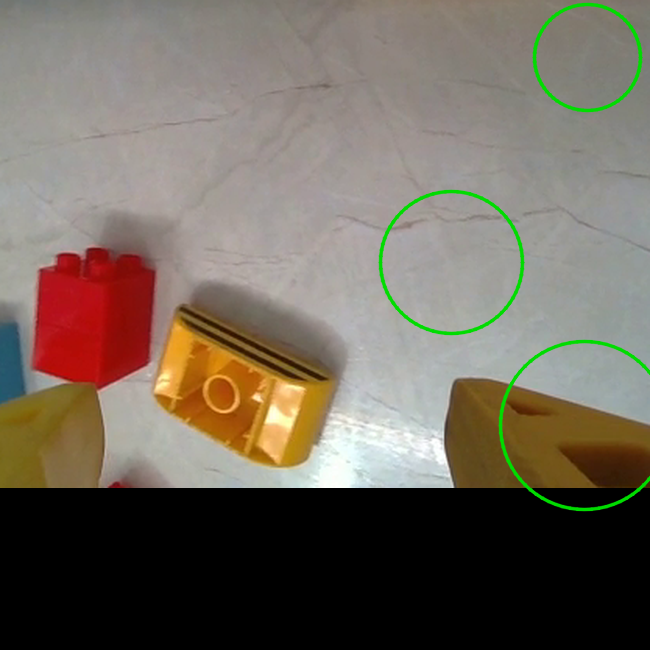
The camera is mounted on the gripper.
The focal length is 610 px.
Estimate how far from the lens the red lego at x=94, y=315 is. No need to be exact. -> about 213mm
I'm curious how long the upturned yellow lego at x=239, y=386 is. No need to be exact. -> about 60mm
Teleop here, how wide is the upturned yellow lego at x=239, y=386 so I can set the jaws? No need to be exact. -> about 36mm
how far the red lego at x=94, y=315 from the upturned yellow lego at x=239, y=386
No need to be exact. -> about 56mm
